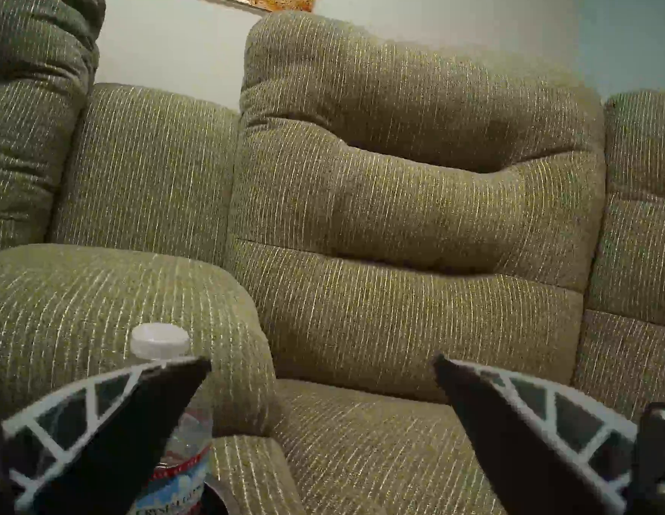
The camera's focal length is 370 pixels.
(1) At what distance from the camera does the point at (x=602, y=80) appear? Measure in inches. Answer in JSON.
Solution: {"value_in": 50.2}
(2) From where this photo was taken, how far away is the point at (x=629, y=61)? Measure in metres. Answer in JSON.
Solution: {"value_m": 1.160}
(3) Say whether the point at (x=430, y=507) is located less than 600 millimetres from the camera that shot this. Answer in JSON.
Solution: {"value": true}
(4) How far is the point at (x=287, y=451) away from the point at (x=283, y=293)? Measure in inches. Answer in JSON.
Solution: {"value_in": 10.1}
